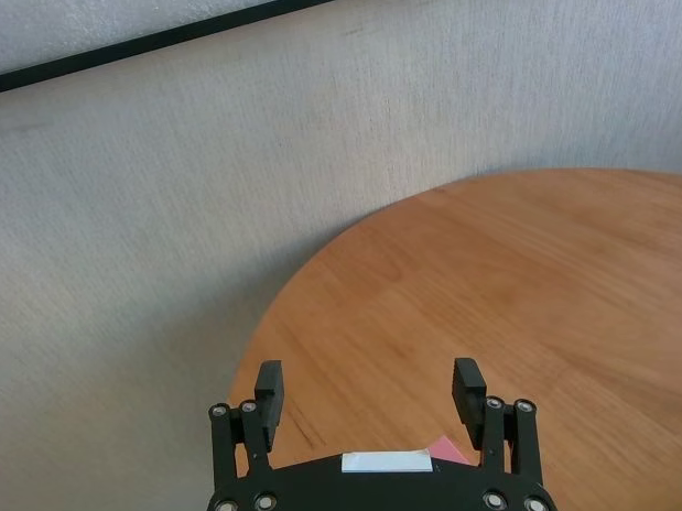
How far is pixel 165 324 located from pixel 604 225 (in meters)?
0.508

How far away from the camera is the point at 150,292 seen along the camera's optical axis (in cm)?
50.0

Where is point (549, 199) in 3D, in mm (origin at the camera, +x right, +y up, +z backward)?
(236, 63, -488)

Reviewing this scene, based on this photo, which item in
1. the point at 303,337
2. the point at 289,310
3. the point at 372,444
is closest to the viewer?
the point at 372,444

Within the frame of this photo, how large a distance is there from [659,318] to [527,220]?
0.160 meters

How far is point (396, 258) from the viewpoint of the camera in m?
0.462

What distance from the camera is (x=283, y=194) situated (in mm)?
485

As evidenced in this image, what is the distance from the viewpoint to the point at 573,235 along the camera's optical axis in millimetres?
437

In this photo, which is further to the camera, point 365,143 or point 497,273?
point 365,143

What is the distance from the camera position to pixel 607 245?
41.7 centimetres

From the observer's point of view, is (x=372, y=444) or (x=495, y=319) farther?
(x=495, y=319)

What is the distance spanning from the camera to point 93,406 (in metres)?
0.567

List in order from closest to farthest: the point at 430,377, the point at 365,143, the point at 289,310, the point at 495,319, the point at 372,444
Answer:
the point at 372,444, the point at 430,377, the point at 495,319, the point at 289,310, the point at 365,143

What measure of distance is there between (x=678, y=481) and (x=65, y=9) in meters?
0.517

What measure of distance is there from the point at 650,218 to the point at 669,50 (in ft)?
0.908

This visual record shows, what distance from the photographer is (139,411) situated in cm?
60.1

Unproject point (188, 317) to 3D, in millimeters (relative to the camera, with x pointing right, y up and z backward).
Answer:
(-190, -78, -538)

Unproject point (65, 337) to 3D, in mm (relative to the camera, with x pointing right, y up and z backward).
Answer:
(-319, -95, -496)

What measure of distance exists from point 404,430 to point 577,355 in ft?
0.485

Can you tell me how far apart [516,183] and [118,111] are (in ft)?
1.434

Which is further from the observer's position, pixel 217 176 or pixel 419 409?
pixel 217 176

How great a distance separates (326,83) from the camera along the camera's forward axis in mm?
431

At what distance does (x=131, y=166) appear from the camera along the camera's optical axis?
1.358 ft
